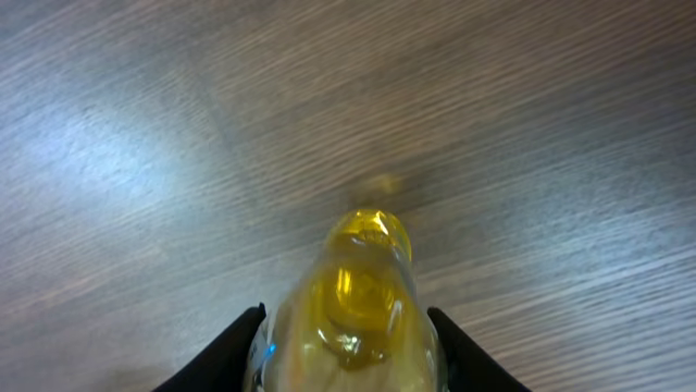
Which of pixel (469, 329) and pixel (510, 171) is at the front, depth-wise? Pixel (510, 171)
Say the depth of pixel (435, 100). 19.1 cm
Range to pixel (524, 308)? 22.8 cm
Am I right that pixel (236, 193) is closer to the camera than pixel (410, 60), or not? No
How far is pixel (297, 59) from where the picture was taken? 18.8 cm
